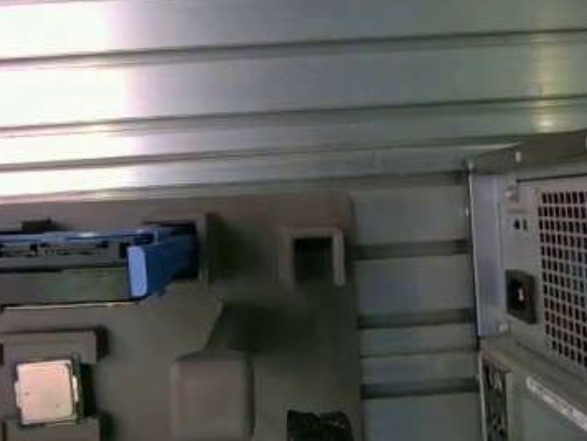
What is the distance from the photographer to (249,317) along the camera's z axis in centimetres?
37.0

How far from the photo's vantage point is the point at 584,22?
37.8cm

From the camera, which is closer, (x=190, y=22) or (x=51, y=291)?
(x=51, y=291)

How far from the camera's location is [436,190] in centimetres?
37.7

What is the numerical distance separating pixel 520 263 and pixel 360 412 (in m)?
0.122

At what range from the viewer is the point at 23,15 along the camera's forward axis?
14.52 inches

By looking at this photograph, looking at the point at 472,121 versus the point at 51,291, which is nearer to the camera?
the point at 51,291

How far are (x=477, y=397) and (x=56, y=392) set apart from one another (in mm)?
235

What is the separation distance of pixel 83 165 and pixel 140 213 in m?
0.045

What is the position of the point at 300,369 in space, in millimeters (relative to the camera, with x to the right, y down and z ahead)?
(4, 83, 372)

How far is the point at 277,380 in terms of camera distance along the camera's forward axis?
1.219ft

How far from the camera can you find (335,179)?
1.234 feet

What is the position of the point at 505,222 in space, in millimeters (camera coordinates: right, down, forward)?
(115, 1, 355)

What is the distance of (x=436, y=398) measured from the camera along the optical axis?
380 millimetres

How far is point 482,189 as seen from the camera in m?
0.367

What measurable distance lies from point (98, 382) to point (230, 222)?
0.116 meters

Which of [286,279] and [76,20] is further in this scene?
[76,20]

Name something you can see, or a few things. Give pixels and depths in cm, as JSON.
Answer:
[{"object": "disk", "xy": [25, 268], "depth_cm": 21.9}]
